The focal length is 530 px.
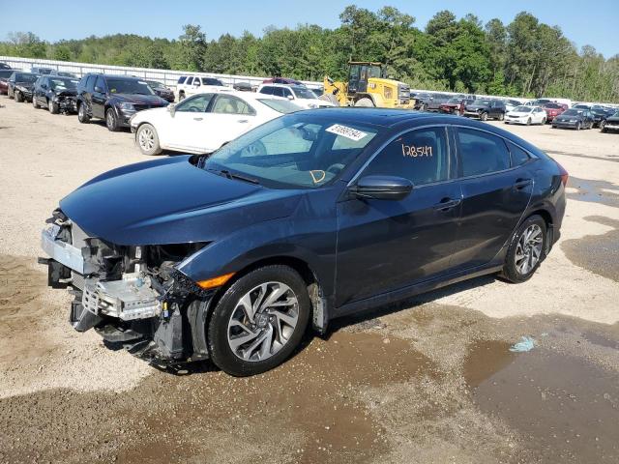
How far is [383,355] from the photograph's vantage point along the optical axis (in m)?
3.98

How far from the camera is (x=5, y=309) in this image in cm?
419

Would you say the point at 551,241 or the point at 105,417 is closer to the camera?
the point at 105,417

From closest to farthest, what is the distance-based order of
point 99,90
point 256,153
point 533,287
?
point 256,153, point 533,287, point 99,90

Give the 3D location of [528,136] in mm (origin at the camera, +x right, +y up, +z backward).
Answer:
(11265, 4899, -27172)

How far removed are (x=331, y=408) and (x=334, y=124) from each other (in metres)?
2.29

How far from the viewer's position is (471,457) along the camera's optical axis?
2.93 meters

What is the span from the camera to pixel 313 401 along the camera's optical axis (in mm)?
3344

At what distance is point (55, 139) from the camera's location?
1431 cm

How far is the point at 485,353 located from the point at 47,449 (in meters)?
3.09

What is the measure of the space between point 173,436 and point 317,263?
1.39m

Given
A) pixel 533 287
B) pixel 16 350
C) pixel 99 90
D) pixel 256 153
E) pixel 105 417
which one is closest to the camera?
pixel 105 417

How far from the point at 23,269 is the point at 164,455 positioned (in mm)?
3105

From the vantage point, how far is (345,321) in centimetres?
446

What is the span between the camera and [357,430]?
309cm

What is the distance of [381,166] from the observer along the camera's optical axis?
156 inches

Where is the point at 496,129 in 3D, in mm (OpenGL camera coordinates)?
(1880, 1035, -5309)

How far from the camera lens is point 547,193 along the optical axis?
5430mm

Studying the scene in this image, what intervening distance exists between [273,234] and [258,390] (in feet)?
3.33

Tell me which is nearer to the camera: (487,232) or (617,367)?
(617,367)

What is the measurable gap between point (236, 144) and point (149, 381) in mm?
2279

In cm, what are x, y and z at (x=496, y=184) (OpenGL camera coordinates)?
(170, 44, -480)

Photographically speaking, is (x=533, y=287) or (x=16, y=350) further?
(x=533, y=287)
